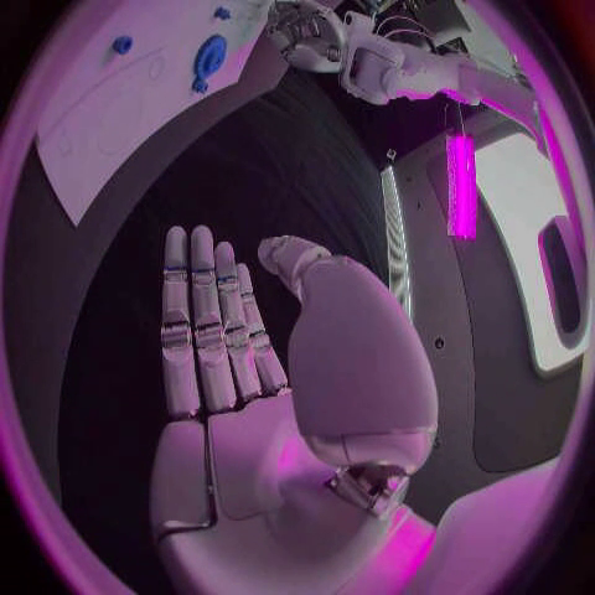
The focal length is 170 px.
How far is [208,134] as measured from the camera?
0.308 metres

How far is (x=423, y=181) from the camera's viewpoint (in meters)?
1.834

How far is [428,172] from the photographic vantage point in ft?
5.889

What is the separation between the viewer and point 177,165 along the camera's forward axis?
25.4 cm

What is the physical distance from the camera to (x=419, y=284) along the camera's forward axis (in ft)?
5.132

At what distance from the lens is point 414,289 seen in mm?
1593

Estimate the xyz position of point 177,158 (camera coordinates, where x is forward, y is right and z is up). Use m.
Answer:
(0.254, -0.242, 0.234)

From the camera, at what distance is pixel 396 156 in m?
2.276

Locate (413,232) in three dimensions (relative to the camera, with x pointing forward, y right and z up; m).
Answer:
(1.789, 1.575, 0.677)

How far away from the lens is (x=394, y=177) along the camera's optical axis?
88.62 inches

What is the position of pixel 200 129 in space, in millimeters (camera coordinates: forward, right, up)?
(279, -218, 315)

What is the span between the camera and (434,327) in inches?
52.06
